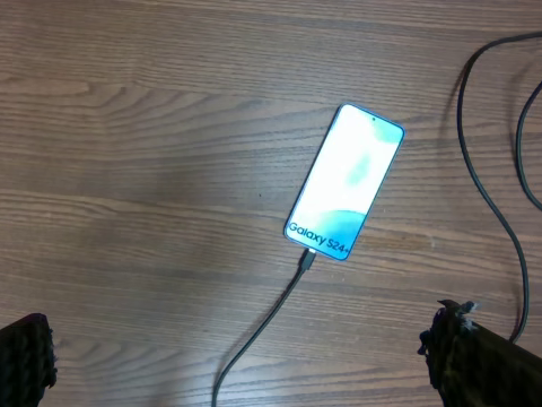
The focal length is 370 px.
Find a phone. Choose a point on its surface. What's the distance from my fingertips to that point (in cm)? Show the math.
Where the fingertips would meet: pixel (226, 334), depth: about 9.5 cm
Phone: pixel (360, 146), depth: about 39.0 cm
Ahead = object depth - fingertip depth = 39.0 - 9.5 = 29.5 cm
Right of the fingertips: about 14.0 cm
Down from the fingertips: about -9.5 cm
Distance = sqrt(ahead^2 + right^2 + down^2) = sqrt(29.5^2 + 14.0^2 + (-9.5)^2) = 34.0 cm
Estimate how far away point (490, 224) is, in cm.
40.3
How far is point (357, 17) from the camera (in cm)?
39.1
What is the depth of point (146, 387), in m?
0.413
